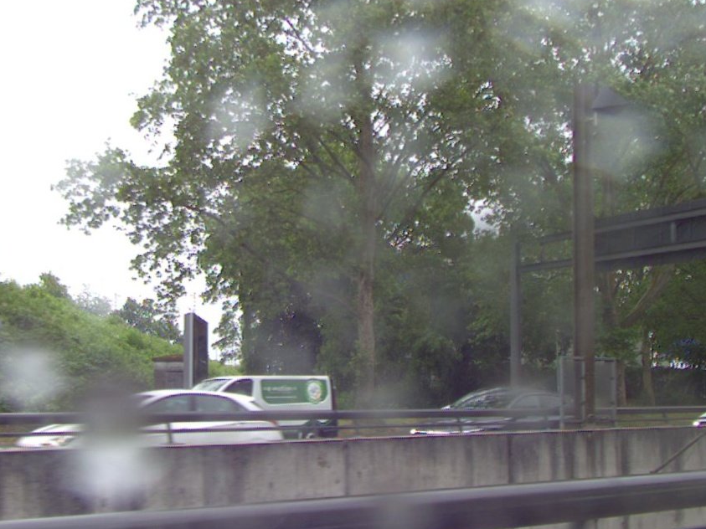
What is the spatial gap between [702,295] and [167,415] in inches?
1767

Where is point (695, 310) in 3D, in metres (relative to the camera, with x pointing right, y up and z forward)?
(18.96, -2.67, 50.27)

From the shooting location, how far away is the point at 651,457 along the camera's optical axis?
17.0 metres

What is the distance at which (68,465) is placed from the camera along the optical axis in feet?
30.7

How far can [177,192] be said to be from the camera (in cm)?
2679

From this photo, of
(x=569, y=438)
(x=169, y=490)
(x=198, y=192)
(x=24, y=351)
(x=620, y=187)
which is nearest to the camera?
(x=169, y=490)

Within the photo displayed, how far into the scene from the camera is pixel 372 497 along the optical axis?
40.5ft

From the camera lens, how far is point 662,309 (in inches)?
1873

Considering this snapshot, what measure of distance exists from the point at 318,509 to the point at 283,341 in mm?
58568

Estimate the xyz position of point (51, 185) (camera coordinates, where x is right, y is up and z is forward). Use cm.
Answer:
(-927, 241, 2469)

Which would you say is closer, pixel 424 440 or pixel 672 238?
pixel 424 440

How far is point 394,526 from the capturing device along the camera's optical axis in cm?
1257

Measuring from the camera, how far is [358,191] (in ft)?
102

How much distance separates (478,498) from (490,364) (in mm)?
41144

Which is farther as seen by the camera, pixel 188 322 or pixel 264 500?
pixel 188 322

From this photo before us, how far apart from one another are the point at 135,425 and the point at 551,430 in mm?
7814

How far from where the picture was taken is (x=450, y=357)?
54.9 m

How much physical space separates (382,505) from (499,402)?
3331 millimetres

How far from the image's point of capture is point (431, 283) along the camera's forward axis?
5702cm

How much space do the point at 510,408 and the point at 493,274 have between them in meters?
24.9

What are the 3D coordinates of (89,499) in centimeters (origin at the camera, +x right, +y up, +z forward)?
(-320, -272, 947)

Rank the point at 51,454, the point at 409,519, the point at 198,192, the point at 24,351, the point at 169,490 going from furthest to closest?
1. the point at 198,192
2. the point at 24,351
3. the point at 409,519
4. the point at 169,490
5. the point at 51,454

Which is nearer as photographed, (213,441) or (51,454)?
(51,454)
